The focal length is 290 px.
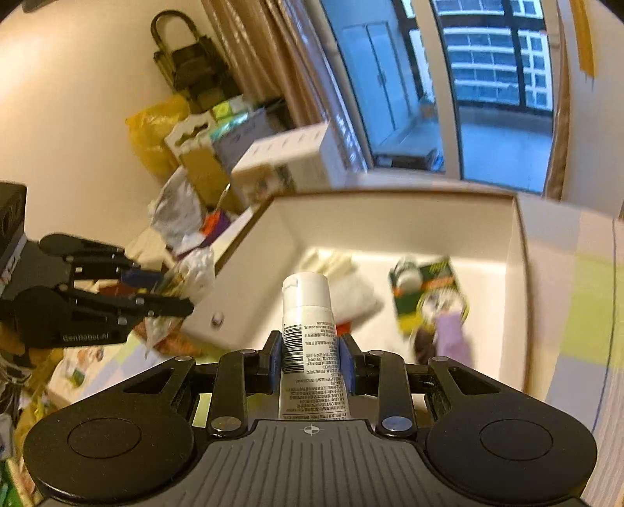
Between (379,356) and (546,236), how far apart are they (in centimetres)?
42.5

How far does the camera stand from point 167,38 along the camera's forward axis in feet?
3.959

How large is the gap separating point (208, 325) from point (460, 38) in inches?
118.34

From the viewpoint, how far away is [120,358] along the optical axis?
457mm

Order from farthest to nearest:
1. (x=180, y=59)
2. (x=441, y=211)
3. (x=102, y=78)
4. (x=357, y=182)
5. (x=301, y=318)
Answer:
1. (x=180, y=59)
2. (x=102, y=78)
3. (x=357, y=182)
4. (x=441, y=211)
5. (x=301, y=318)

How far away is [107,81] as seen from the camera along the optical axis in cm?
105.4

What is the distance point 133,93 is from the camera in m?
1.212

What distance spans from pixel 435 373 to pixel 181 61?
2023 millimetres

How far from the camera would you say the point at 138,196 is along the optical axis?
144.2 centimetres

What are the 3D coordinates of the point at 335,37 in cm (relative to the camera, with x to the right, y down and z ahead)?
(14.7, -134.2, 129.7)

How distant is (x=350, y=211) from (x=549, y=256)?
11.97 inches

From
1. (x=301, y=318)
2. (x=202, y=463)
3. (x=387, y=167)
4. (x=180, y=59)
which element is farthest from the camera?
(x=387, y=167)

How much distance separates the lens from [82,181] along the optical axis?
1.134m

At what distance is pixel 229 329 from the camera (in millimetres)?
377

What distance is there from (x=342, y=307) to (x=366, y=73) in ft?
6.737

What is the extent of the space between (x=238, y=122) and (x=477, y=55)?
2379 mm

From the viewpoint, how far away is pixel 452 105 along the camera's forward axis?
4.253 ft

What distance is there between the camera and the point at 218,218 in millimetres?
1189

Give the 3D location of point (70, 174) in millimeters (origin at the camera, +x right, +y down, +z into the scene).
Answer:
(-1246, -487, 1069)

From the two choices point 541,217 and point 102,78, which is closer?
point 541,217

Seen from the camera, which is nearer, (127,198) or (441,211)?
(441,211)

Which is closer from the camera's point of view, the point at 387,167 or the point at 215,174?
the point at 215,174

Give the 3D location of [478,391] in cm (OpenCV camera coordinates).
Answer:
(4.8, 3.5, 6.7)
